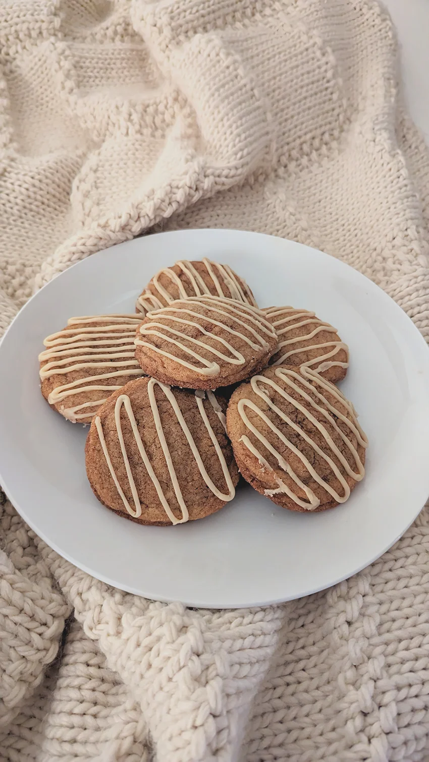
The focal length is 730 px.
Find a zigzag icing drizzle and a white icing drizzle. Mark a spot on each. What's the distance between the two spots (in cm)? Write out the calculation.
Zigzag icing drizzle: pixel (165, 450), depth ~ 35.4 cm
White icing drizzle: pixel (211, 317), depth ~ 37.7 cm
Gap in the image plane ~ 7.0 cm
Depth gap = 37.7 - 35.4 = 2.3 cm
Straight-line distance = sqrt(gap in the image plane**2 + depth gap**2) = sqrt(7.0**2 + 2.3**2) = 7.4 cm
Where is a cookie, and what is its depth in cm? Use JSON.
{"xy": [161, 453], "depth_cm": 35.5}
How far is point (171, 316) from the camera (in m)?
0.379
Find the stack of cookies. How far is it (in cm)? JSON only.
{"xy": [206, 399], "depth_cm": 37.7}
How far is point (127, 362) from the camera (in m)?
0.389
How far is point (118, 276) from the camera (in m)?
0.433
